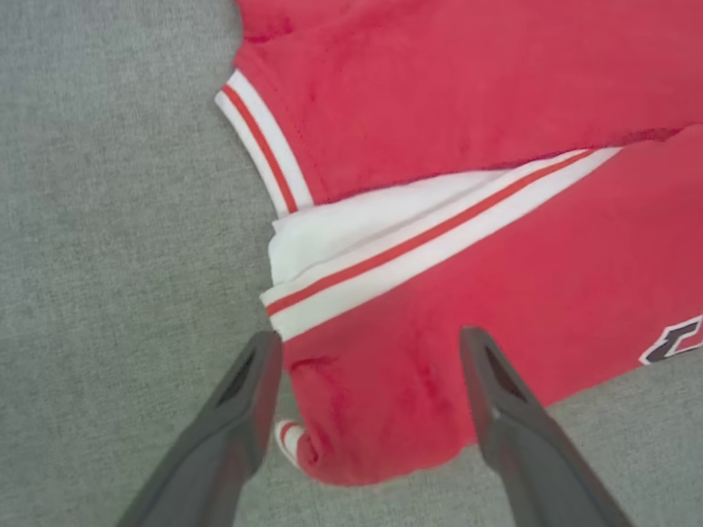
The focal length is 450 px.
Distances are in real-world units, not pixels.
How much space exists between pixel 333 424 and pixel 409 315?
43 millimetres

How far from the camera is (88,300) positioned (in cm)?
16.0

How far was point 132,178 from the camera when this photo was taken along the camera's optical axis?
0.554 ft

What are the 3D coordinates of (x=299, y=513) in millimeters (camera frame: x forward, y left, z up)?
(159, 19, -90)

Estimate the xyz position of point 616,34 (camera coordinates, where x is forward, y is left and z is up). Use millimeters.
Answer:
(202, -126, 110)

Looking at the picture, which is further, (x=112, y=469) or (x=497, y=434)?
(x=112, y=469)

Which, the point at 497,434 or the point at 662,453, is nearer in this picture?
the point at 497,434

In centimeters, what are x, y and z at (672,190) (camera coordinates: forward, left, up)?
(16.7, -12.7, 2.9)

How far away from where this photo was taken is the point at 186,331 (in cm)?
16.2

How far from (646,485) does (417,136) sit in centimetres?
17.3

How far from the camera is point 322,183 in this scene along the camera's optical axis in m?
0.172

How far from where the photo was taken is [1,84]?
171 millimetres

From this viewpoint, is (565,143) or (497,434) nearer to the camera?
(497,434)

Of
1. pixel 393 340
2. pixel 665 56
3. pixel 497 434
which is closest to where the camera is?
pixel 497 434

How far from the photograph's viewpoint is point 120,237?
0.165 meters

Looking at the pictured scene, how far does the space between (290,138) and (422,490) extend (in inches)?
5.60

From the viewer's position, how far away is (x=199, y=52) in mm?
182

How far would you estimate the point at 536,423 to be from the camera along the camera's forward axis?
0.241ft

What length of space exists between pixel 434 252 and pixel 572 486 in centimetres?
9.7

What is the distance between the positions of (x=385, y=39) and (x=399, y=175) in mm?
59

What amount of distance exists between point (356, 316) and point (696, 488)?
16.9cm

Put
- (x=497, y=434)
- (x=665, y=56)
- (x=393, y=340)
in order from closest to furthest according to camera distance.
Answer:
(x=497, y=434) → (x=393, y=340) → (x=665, y=56)

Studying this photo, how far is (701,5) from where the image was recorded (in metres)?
0.214
